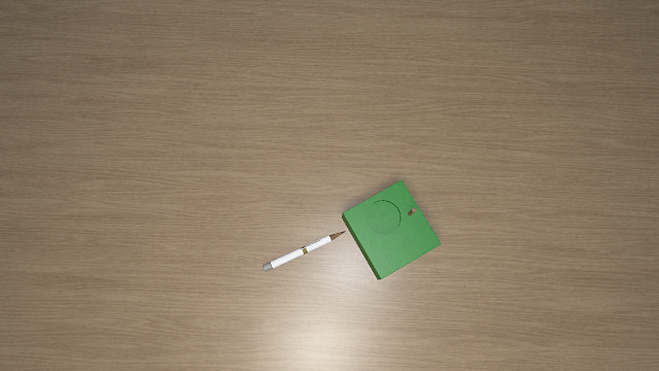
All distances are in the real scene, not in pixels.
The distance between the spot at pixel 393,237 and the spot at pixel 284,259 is 5 inches.
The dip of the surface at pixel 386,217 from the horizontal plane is 0 deg.
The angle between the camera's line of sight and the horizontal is 77 deg.
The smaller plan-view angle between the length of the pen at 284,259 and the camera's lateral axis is 25 deg.
